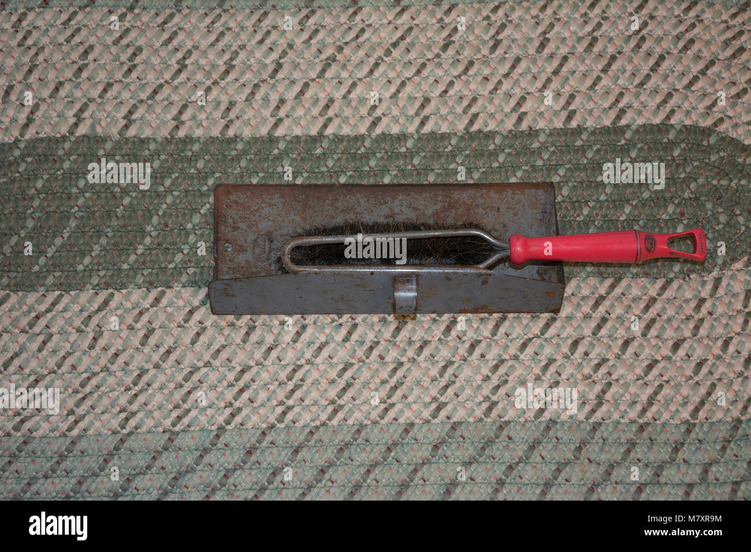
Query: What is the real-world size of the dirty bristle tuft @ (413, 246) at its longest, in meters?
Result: roughly 0.185 meters
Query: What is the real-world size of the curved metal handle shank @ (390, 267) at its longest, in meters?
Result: roughly 0.194 meters
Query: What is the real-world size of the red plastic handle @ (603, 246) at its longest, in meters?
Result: roughly 0.162 meters
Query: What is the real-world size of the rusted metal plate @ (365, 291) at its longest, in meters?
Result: roughly 0.307 meters
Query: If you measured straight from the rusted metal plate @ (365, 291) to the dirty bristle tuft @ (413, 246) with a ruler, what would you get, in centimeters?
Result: roughly 5.9 centimeters
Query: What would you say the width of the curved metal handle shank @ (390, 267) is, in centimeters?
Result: roughly 3.3 centimeters
